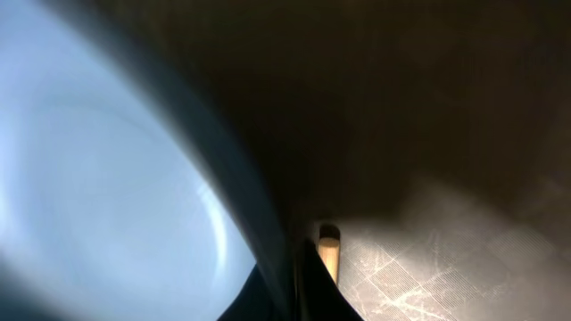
Looking through the camera, the surface at x=508, y=222 is about 8.6 centimeters away.
In camera coordinates, the surface at x=52, y=173 has a depth of 13.0 centimeters.
The image puts the surface at x=273, y=69 at a depth of 10.0 centimeters.
The camera's distance to the surface at x=16, y=69 is greater than its distance to the surface at x=515, y=255 by 3.3 centimeters.
